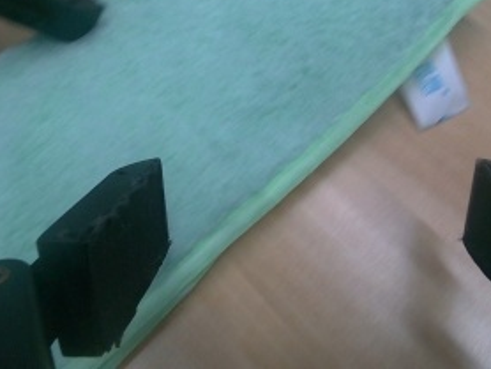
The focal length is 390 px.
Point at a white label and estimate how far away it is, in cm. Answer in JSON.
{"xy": [437, 89], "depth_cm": 14.4}
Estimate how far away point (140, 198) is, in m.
0.080
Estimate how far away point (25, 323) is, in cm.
5.0
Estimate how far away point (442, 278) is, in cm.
11.6
